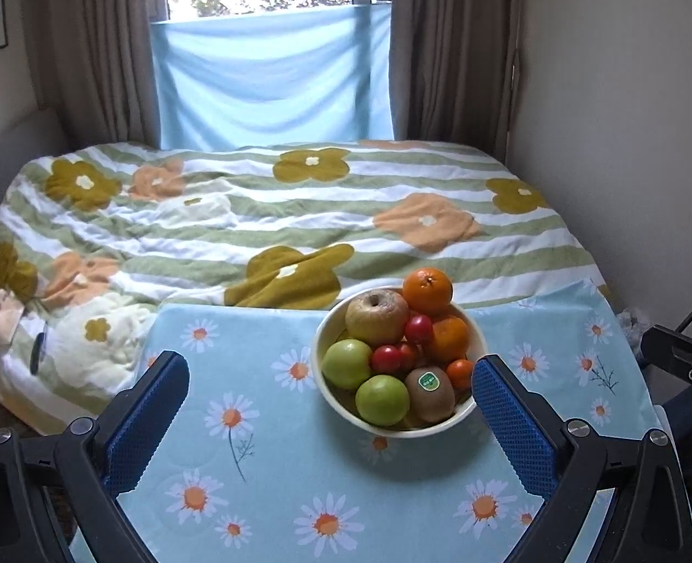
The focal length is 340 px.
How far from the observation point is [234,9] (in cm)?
105.7

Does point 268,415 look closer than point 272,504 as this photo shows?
No

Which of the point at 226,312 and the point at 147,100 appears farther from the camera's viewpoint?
the point at 147,100

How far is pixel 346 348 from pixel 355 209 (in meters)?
0.663

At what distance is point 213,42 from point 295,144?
640 mm

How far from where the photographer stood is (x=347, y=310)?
380 mm

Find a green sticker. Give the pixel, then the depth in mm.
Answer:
[429,380], 324 mm

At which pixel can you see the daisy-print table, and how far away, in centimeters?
(280,499), 27.3 centimeters

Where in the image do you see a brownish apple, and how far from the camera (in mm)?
[376, 315], 354 mm

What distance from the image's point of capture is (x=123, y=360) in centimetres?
58.0

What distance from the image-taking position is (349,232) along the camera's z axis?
869 mm

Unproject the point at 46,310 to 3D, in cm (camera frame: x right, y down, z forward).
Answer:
(-79.9, 9.7, 63.5)

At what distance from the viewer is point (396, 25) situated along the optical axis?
1054mm

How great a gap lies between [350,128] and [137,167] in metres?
0.987

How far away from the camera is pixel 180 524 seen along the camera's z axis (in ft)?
0.784

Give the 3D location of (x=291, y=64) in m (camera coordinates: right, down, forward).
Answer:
(-0.237, -0.957, 1.258)

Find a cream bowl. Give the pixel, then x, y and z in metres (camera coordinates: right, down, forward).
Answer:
(334, 400), at (-0.010, 0.118, 0.318)

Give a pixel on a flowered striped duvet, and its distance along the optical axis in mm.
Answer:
(252, 220), 917 mm

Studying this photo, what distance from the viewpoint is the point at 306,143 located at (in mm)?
1271

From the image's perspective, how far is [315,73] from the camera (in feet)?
4.263

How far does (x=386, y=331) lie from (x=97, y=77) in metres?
1.572

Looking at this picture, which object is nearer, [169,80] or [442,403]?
[442,403]
